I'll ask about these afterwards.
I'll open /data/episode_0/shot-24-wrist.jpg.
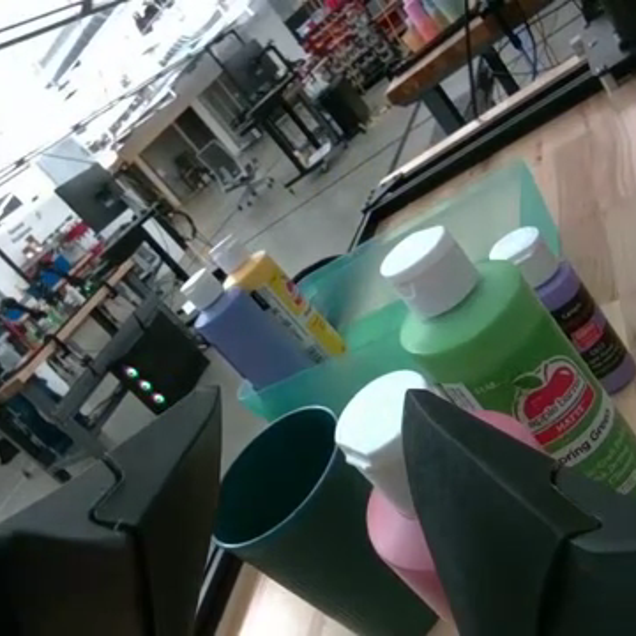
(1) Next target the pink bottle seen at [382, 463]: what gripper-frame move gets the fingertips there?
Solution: right 0.014 meters, down 0.016 meters, forward 0.010 meters
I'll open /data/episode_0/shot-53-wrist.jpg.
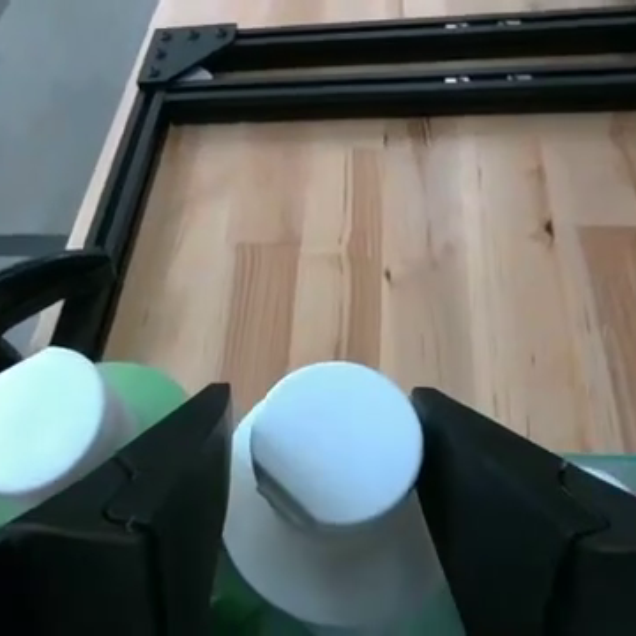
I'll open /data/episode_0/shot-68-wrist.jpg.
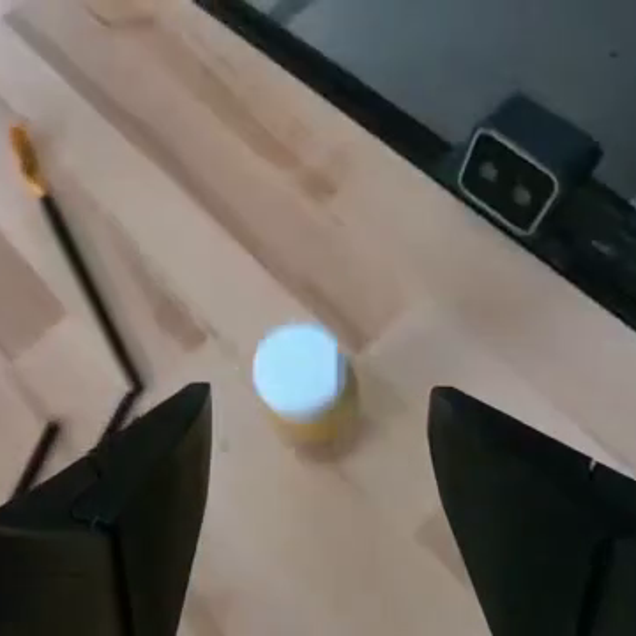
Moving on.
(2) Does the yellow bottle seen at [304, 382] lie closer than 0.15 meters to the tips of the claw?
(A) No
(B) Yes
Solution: B
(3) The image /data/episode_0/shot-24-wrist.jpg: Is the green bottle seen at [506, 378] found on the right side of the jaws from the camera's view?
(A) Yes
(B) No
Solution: A
